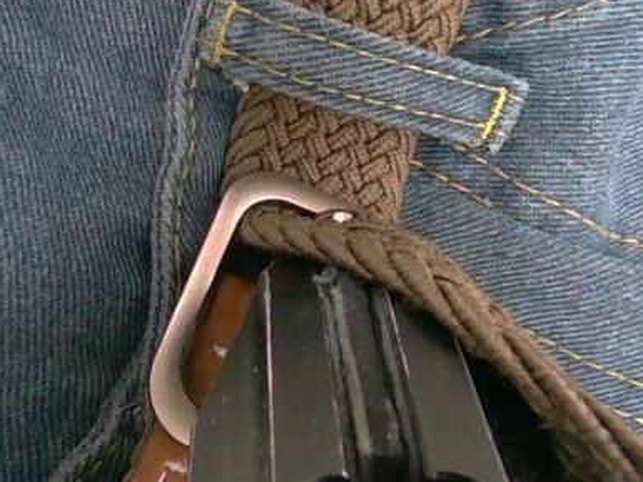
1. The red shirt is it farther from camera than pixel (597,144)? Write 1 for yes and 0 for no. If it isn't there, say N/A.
N/A
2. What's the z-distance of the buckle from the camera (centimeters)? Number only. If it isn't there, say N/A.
8.4
